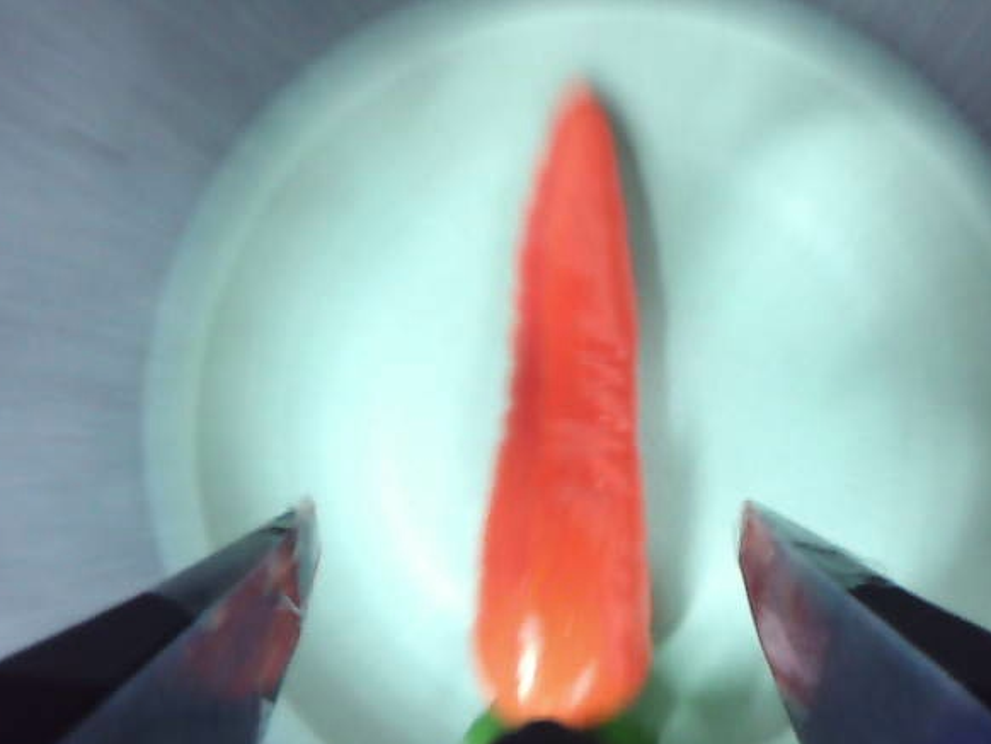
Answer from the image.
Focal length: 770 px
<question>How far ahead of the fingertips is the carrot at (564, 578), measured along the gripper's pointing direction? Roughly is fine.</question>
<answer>About 2 cm.</answer>
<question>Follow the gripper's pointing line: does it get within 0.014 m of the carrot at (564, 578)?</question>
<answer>No</answer>
